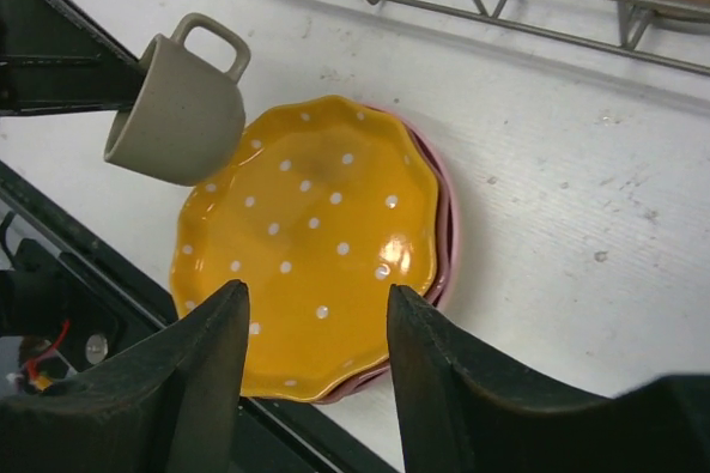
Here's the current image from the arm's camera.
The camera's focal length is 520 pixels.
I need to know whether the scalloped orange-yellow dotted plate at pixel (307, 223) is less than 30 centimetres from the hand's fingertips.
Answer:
yes
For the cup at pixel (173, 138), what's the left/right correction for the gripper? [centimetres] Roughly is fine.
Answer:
About 7 centimetres left, I think.
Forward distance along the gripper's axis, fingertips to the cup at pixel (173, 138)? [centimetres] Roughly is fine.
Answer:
The cup at pixel (173, 138) is 11 centimetres ahead.
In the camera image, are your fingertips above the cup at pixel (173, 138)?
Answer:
No.
